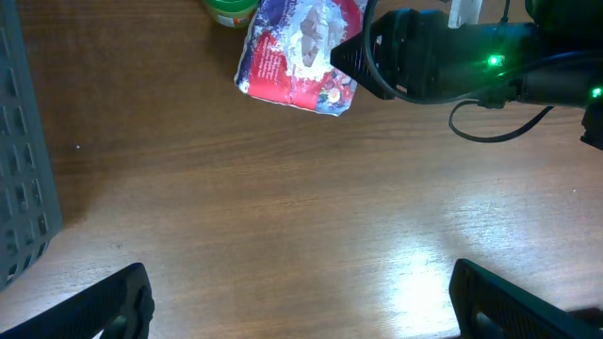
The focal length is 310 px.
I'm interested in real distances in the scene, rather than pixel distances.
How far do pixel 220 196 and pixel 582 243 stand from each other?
55.0cm

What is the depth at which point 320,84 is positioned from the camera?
0.319 metres

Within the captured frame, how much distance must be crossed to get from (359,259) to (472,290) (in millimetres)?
352

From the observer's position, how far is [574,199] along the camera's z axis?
454 mm

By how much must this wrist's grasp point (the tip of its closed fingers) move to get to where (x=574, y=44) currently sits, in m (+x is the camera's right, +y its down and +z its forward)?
(0.167, -0.111, 0.090)

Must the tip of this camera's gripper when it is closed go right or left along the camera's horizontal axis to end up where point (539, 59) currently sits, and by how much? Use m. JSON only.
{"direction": "right", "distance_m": 0.154}

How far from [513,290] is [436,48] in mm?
200

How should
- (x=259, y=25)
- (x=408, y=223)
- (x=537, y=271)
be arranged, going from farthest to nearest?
(x=537, y=271), (x=408, y=223), (x=259, y=25)

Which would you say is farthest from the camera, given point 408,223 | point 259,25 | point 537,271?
point 537,271

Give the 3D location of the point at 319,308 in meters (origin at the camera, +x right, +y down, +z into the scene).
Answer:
(0.023, 0.193, 0.425)

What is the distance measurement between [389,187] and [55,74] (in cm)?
42.0

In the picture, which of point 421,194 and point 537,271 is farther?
point 537,271

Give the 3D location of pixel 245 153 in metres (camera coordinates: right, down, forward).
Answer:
(-0.072, -0.020, 0.379)

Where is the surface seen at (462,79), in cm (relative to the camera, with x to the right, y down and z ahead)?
(11.9, -6.8, 22.8)

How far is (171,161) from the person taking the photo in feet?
1.208

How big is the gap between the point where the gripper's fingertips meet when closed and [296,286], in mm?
344

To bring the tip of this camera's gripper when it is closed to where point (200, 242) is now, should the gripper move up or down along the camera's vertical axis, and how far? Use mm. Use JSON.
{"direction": "down", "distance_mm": 58}

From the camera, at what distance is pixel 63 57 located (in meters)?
0.336

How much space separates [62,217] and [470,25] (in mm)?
463

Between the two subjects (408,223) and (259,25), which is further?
(408,223)

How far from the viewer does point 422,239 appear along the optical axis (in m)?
0.430

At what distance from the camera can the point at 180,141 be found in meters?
0.366

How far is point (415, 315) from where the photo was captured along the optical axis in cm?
44.8

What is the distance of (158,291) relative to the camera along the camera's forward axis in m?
0.390

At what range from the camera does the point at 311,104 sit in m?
0.329

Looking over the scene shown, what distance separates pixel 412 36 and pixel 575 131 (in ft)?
1.228
